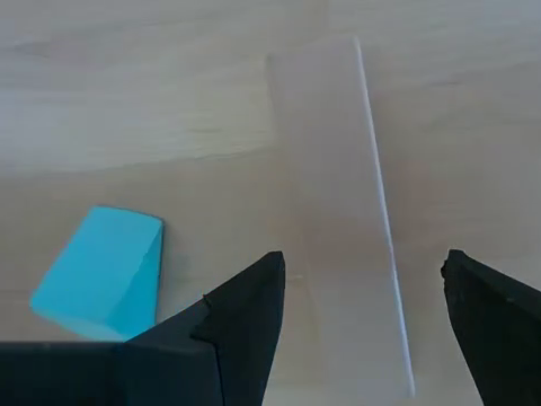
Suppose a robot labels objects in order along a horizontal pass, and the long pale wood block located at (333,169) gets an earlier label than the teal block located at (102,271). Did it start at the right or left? Right
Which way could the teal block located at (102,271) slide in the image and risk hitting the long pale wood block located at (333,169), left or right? Right
